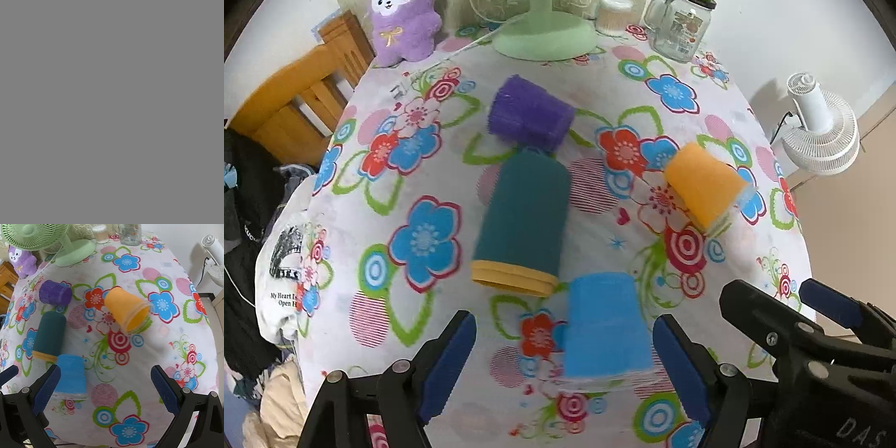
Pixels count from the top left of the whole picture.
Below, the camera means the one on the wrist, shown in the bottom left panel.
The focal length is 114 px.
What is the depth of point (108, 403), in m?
0.205
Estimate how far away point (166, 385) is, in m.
0.077
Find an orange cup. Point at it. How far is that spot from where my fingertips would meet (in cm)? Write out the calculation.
Where the fingertips would meet: pixel (106, 365), depth ≈ 12.9 cm
Orange cup: pixel (127, 309), depth ≈ 17.9 cm
Ahead = object depth - fingertip depth = 17.9 - 12.9 = 5.0 cm
Right of the fingertips ≈ 3.5 cm
Down from the fingertips ≈ -7.6 cm
Distance = sqrt(ahead^2 + right^2 + down^2) = sqrt(5.0^2 + 3.5^2 + (-7.6)^2) = 9.7 cm
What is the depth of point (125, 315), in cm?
18.1
